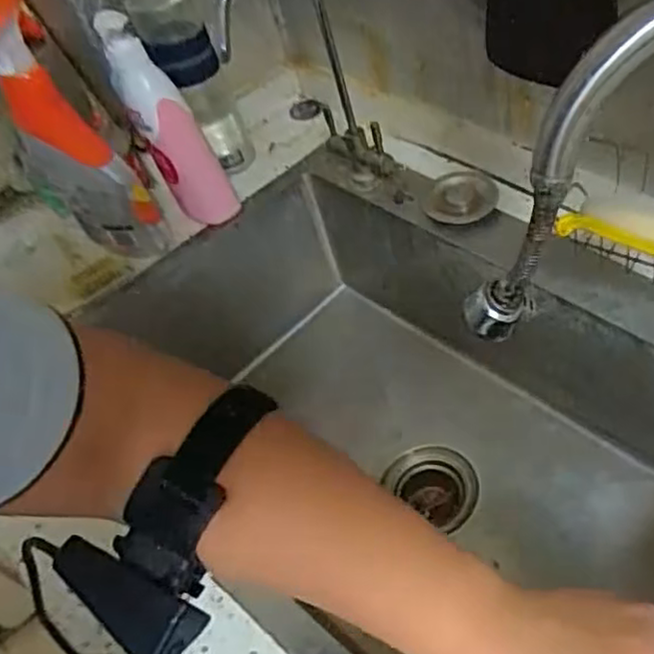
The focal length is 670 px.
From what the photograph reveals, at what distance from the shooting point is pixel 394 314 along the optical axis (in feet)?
2.85

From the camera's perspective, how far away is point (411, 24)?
0.67 meters

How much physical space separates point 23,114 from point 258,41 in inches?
12.29

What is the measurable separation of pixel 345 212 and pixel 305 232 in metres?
0.06

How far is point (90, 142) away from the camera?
2.353 feet

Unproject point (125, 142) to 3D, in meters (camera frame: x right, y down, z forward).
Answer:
(-0.218, -0.216, 0.870)

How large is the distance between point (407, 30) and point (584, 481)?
51.2 cm

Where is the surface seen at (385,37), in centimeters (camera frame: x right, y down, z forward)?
(7.2, -30.8, 72.1)

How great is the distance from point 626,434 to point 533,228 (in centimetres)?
40.6

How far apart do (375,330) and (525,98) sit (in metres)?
0.35

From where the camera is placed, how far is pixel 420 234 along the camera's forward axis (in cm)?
72.9

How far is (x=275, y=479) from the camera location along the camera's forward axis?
1.037ft

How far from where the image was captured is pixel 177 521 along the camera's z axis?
0.32m

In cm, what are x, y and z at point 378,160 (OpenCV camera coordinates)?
(6.7, -18.6, 75.8)

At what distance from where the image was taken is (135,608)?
0.33 metres

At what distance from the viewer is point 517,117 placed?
27.08 inches

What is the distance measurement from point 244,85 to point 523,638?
2.619 feet

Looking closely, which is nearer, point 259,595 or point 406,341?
point 259,595

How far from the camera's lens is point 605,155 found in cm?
52.1
